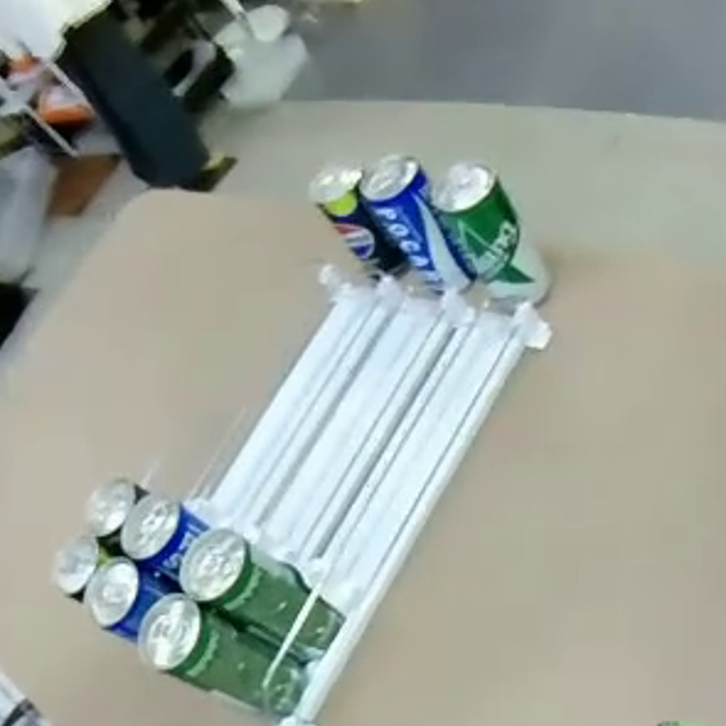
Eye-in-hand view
Express, in the camera's frame, the shift needed to bring the blue can near (394, 188) to the location of the green can near (471, 200): left/right, up/down, forward/back. Use centimeters.
5.9 cm to the right; 2.4 cm down; 4.4 cm back
Fingers open to 3 cm. Is the green can near (471, 200) too wide for them? (Y/N)
Y
